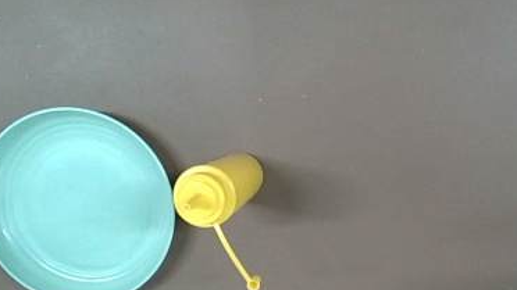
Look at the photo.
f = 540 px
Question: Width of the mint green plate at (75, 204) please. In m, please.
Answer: 0.201 m.

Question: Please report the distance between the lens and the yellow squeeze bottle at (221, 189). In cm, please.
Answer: 39.0 cm.

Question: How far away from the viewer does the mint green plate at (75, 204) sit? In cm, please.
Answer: 54.4 cm.

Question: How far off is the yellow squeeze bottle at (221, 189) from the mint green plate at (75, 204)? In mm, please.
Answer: 239 mm.

